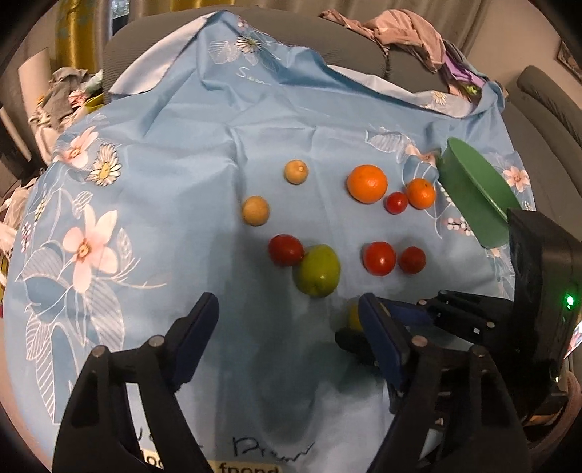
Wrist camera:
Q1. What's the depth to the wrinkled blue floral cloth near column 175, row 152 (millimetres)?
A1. roughly 202 millimetres

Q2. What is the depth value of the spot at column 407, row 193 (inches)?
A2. roughly 10.4 inches

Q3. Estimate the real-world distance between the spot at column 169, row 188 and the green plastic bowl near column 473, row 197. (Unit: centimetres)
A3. roughly 36.1 centimetres

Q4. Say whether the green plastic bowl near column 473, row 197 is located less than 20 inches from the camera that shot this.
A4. yes

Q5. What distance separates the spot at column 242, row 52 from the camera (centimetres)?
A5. roughly 36.2 centimetres

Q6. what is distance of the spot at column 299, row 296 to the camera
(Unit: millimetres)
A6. roughly 173 millimetres

